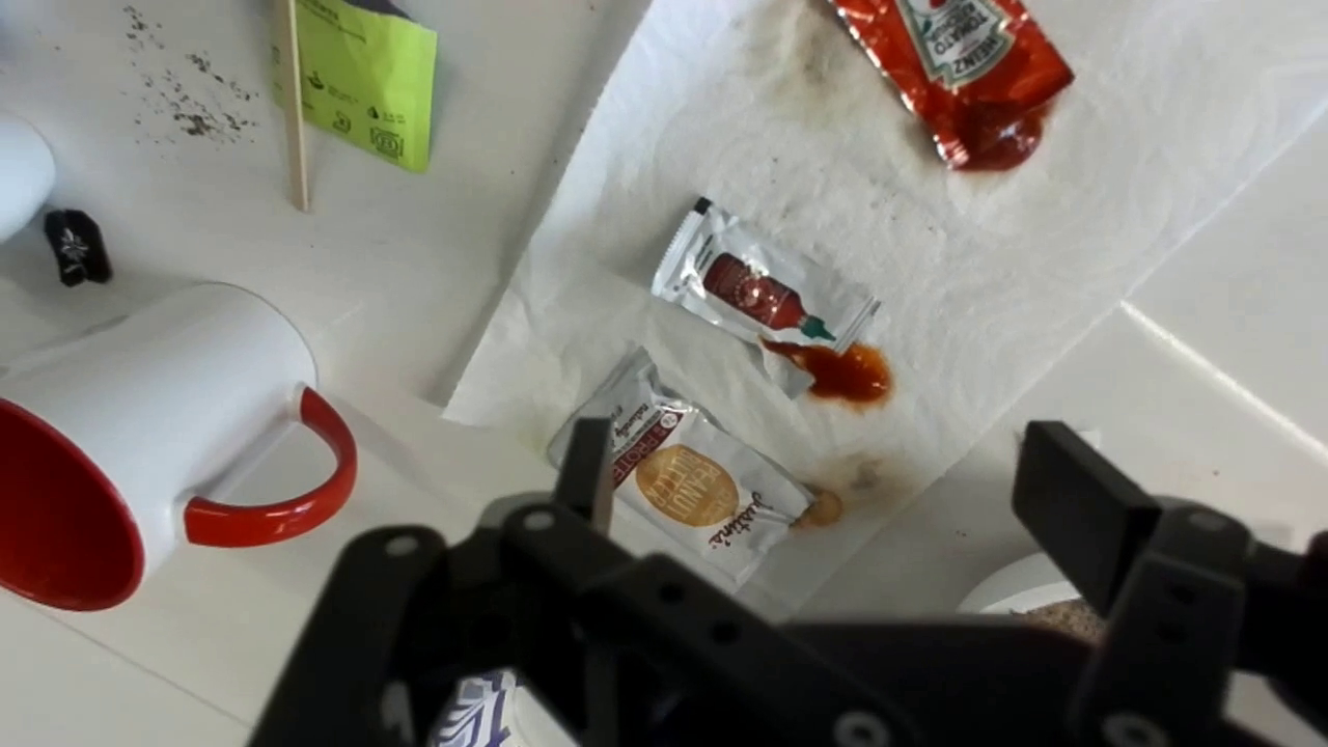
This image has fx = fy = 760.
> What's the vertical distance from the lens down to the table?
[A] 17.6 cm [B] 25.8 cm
B
